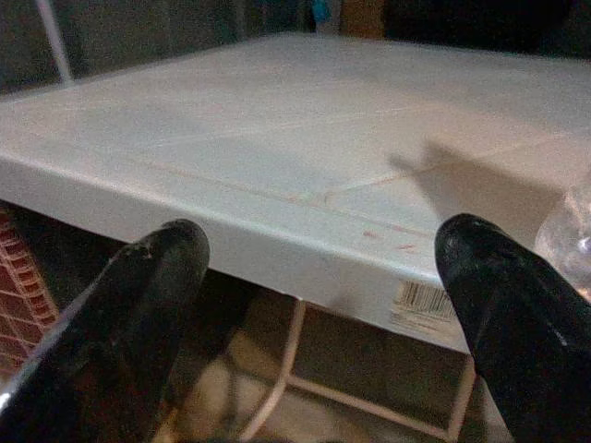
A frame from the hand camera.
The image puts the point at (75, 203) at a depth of twenty-four centimetres.
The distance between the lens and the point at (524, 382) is seven centimetres.
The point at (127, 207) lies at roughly twenty-two centimetres from the camera.
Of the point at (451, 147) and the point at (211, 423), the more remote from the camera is the point at (211, 423).
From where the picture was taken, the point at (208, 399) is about eighty-three centimetres away.
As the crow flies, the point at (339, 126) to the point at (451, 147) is nine centimetres.
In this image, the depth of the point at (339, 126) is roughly thirty-one centimetres.
